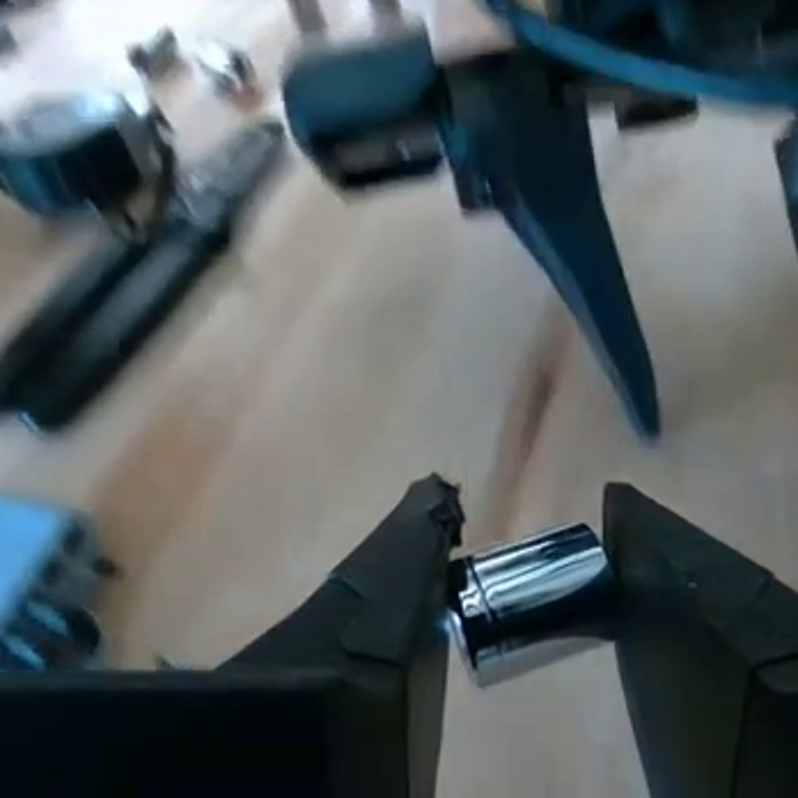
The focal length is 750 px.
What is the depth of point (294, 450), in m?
0.201
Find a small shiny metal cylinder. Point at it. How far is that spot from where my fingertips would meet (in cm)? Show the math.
Where the fingertips would meet: pixel (541, 521), depth ≈ 11.0 cm
Small shiny metal cylinder: pixel (530, 590), depth ≈ 8.9 cm
Forward = object depth - fingertip depth = 8.9 - 11.0 = -2.1 cm
Right of the fingertips ≈ -0.3 cm
Down from the fingertips ≈ 0.5 cm
Distance = √(forward² + right² + down²) = √((-2.1)² + (-0.3)² + 0.5²) = 2.2 cm
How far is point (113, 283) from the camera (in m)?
0.261
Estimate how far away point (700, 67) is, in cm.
15.3
